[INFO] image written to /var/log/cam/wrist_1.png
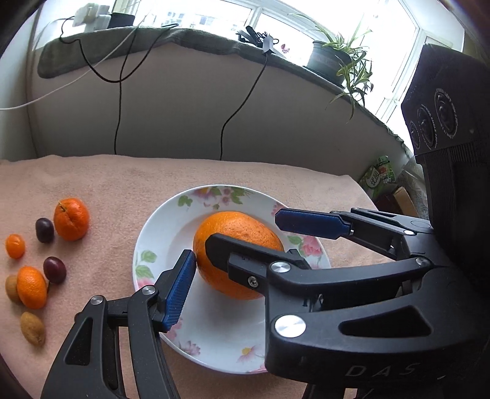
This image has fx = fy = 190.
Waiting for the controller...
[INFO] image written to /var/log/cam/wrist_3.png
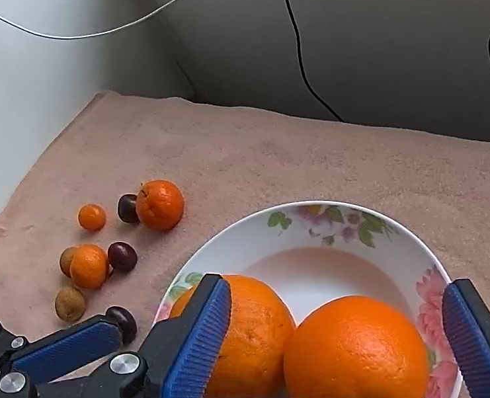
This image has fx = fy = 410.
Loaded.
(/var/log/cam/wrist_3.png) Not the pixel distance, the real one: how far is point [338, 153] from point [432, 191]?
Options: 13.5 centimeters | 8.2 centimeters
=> 8.2 centimeters
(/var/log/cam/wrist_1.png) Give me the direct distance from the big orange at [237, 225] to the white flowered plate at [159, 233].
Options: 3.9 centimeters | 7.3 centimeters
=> 7.3 centimeters
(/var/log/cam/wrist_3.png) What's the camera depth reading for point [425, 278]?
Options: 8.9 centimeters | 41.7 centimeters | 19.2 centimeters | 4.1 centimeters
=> 19.2 centimeters
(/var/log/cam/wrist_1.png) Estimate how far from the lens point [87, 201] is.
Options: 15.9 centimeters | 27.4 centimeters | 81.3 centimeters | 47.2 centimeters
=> 15.9 centimeters
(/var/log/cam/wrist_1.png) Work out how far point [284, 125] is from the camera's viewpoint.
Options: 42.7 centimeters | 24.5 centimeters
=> 42.7 centimeters
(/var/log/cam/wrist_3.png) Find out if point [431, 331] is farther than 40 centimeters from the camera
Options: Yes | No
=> No
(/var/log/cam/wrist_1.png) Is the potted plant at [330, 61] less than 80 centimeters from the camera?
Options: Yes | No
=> Yes
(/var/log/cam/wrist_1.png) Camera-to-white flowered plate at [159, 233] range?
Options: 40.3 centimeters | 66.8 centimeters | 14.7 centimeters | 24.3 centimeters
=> 14.7 centimeters
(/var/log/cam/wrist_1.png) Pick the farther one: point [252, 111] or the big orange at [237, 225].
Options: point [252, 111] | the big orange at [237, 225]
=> point [252, 111]
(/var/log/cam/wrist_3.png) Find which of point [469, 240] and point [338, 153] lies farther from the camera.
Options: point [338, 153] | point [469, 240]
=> point [338, 153]
